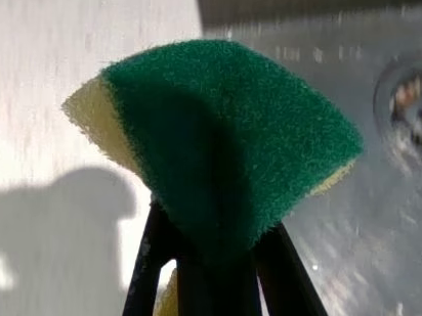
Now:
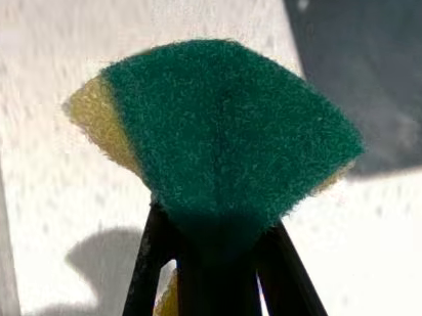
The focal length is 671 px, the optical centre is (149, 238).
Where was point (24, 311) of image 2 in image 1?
out of view
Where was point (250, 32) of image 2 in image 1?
out of view
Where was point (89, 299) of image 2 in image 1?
out of view
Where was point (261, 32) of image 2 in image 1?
out of view
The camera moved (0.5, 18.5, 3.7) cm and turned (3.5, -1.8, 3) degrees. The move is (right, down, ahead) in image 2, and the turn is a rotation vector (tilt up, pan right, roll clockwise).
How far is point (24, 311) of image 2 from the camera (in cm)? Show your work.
Match in image 1: out of view, so can't triangulate
Estimated depth ≈ 28.3 cm
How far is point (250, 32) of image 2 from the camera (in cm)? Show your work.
Match in image 1: out of view, so can't triangulate
Estimated depth ≈ 30.6 cm
